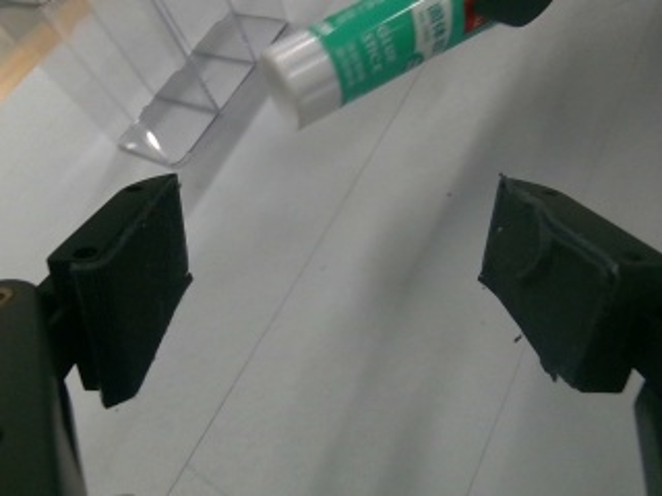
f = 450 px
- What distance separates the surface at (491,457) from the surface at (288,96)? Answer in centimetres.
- Approx. 13 cm.
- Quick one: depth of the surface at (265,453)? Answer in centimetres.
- Approx. 16 cm.
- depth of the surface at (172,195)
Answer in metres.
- Approx. 0.10 m.
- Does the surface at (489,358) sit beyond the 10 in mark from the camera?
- No.
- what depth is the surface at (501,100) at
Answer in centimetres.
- Approx. 22 cm.
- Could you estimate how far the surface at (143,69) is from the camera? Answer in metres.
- Approx. 0.21 m.
